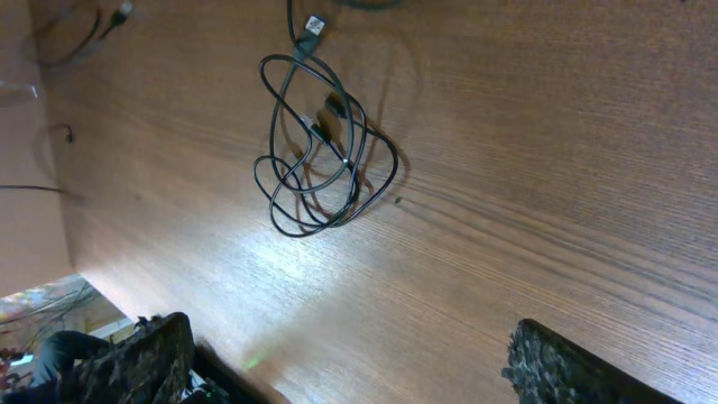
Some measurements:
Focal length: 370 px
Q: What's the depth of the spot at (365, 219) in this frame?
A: About 32.0 centimeters.
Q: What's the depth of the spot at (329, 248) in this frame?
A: About 35.3 centimeters.
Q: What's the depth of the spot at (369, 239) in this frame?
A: About 32.3 centimeters.
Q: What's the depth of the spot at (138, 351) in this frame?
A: About 7.2 centimeters.
